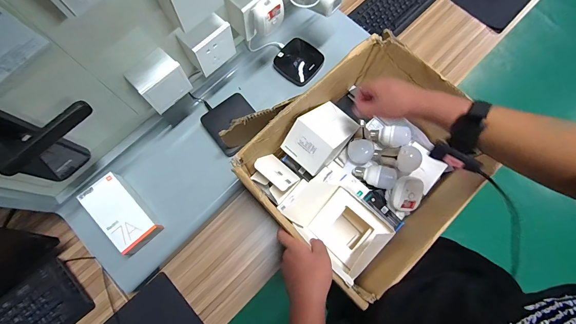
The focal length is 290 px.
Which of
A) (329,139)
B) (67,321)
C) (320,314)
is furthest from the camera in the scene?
(67,321)

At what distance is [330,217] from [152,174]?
419mm

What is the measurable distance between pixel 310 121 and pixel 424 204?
328 millimetres

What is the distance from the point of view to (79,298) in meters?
0.645

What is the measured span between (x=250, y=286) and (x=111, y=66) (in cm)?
53.5

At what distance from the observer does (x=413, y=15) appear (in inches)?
33.62

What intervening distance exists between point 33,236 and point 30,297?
13.0cm

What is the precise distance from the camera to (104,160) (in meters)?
0.645

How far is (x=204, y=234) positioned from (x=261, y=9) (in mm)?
524

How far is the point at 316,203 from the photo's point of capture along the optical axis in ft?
1.943

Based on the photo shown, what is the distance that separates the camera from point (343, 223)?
647mm

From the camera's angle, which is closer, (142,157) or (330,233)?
(330,233)

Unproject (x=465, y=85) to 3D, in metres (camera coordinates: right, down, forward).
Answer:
(1.063, -0.457, 1.759)

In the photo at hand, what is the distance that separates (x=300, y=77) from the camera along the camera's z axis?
0.718m

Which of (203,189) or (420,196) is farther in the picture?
(203,189)

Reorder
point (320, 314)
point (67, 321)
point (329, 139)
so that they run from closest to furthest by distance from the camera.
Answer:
point (320, 314)
point (329, 139)
point (67, 321)

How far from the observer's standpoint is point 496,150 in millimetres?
381

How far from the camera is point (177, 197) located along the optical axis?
71.7 centimetres

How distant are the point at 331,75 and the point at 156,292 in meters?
0.600

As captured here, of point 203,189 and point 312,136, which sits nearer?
point 312,136

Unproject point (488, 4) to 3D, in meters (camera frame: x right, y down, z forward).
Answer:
(0.616, -0.484, 0.902)

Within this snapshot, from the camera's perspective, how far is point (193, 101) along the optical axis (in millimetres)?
715

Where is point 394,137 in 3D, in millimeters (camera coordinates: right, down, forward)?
(243, -57, 669)
